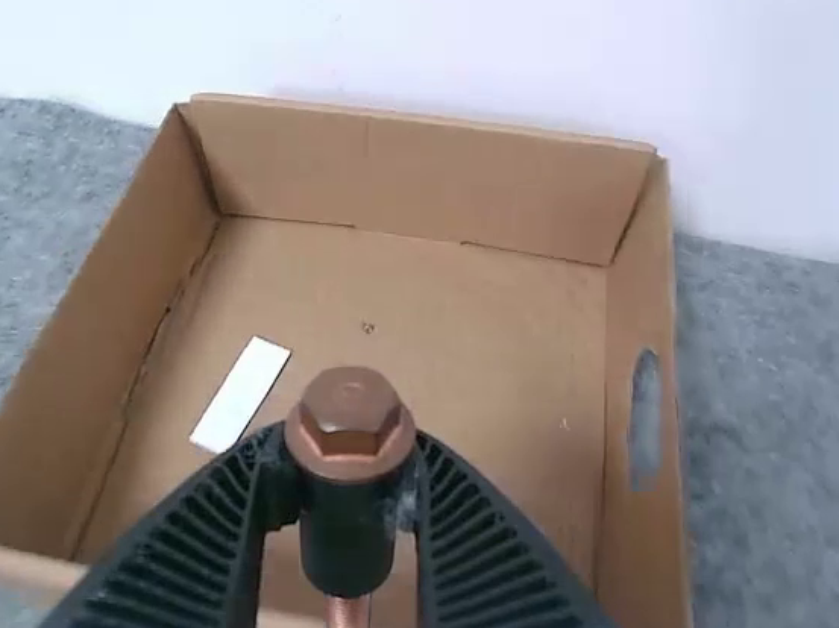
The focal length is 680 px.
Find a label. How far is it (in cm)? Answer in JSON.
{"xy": [238, 393], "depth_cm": 27.8}
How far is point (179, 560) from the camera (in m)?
0.093
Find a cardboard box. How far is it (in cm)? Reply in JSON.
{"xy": [402, 194], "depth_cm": 30.3}
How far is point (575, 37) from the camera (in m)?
0.270
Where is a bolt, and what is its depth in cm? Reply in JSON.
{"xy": [349, 419], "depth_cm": 11.3}
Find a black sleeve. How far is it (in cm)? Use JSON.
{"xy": [343, 540], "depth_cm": 12.3}
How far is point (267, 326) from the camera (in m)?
0.297
